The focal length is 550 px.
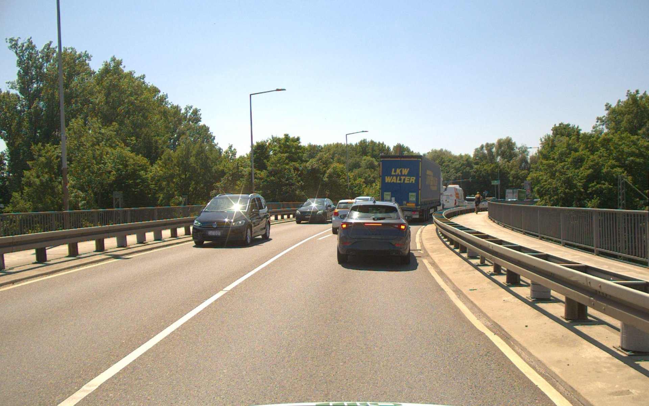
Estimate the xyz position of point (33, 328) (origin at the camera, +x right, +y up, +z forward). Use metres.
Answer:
(-3.57, -1.48, 6.57)

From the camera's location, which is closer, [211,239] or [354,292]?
[354,292]

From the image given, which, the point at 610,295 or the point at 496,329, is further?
the point at 496,329

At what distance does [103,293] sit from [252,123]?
31.2 metres

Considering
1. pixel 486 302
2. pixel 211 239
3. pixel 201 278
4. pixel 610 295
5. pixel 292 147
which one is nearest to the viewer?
pixel 610 295

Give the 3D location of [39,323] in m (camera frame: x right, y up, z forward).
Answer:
(-3.61, -1.47, 6.79)

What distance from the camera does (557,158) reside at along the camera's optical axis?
7587cm

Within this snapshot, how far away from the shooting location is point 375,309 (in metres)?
7.72

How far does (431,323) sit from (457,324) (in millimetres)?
342

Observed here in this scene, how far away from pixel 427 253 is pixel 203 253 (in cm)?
626

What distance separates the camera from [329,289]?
940cm

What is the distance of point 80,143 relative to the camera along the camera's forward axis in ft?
201

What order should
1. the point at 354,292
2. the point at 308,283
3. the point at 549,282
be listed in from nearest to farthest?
the point at 549,282 < the point at 354,292 < the point at 308,283

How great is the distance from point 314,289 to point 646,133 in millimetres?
84772

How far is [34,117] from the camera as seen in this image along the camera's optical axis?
7974 cm

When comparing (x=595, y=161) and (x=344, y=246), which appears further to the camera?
(x=595, y=161)

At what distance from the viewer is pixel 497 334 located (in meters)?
6.15

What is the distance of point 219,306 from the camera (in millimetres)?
7872

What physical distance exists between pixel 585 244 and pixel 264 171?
50.1 m

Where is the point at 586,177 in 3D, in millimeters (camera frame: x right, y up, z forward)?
(31680, 2663, 67258)

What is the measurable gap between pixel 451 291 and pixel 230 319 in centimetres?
383

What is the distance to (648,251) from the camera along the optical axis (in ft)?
32.9

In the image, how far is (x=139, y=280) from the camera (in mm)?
10286
